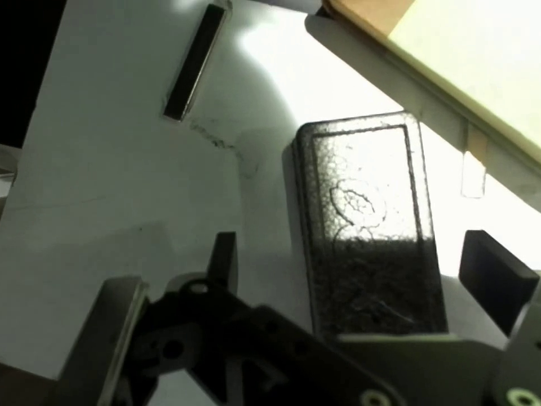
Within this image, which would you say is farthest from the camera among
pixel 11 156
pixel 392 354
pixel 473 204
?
pixel 11 156

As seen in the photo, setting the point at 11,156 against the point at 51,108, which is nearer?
the point at 51,108

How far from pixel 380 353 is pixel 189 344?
0.179ft

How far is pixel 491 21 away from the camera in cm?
16.1

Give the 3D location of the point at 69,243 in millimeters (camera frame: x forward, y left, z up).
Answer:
(206, 99, -20)

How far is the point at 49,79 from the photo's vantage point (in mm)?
211

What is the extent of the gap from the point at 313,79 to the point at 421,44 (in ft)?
0.16

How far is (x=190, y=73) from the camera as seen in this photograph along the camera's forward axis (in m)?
0.20

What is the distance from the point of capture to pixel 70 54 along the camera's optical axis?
208 millimetres

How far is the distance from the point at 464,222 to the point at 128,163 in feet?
0.52

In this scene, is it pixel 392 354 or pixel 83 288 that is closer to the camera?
pixel 392 354

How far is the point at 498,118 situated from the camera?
6.30 inches

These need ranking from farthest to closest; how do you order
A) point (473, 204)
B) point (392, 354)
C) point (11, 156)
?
point (11, 156) > point (473, 204) > point (392, 354)

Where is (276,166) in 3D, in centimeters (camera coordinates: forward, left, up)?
(19.3, -0.3, 1.7)

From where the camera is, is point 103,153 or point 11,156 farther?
point 11,156

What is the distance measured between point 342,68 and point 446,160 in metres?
0.06

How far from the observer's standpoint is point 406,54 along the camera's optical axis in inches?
6.56

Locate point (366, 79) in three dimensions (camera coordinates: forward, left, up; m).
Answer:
(0.187, -0.044, 0.056)

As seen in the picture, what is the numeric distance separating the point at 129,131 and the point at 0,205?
0.82 meters

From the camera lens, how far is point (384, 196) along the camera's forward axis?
0.17 metres

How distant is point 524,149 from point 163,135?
0.16m

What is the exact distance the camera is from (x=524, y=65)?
158 mm

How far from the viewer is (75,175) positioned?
20.8 cm
